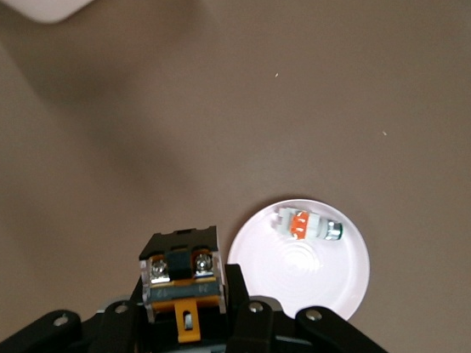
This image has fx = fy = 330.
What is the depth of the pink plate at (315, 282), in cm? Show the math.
Physical span ≈ 18.2 cm
Edge pixels: (243, 226), (365, 290)
Span in pixels = √((365 - 243)² + (290 - 226)²) = 138 px
Distance from the camera = focal length · physical span / span in pixels = 330 · 18.2 / 138 = 43.5 cm
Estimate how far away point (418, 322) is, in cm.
44.5
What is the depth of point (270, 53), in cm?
44.3
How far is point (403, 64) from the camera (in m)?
0.45
